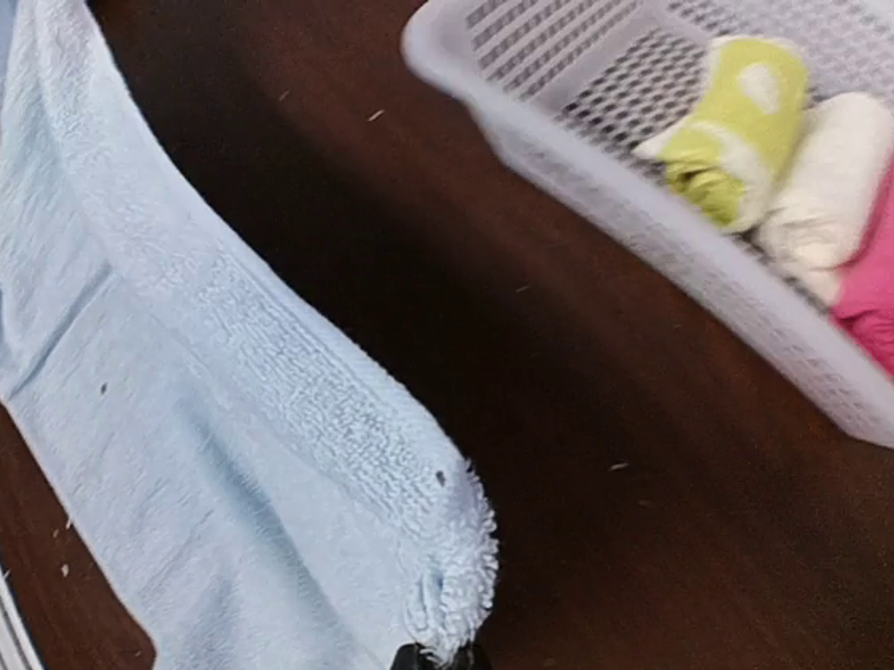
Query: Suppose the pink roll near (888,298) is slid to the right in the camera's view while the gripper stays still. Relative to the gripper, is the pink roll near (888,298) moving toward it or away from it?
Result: away from it
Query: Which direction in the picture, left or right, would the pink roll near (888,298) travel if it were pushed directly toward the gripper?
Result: left
